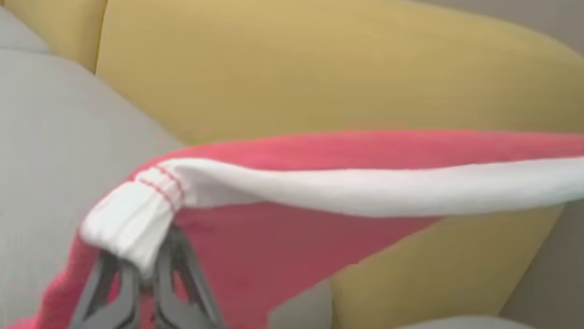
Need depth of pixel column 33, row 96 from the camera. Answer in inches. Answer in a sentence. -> Pixel column 33, row 96 has a depth from the camera of 36.7in.
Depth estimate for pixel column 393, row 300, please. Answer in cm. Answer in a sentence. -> In this image, the depth of pixel column 393, row 300 is roughly 75.1cm.
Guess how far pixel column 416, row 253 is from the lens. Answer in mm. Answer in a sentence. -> Pixel column 416, row 253 is at a depth of 730mm.
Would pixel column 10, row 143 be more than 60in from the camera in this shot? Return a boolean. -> false
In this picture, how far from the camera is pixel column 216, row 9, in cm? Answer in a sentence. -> Seen from the camera, pixel column 216, row 9 lies at a depth of 103.9cm.
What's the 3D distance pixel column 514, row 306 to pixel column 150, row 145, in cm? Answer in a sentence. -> The direct distance between pixel column 514, row 306 and pixel column 150, row 145 works out to 65.9cm.
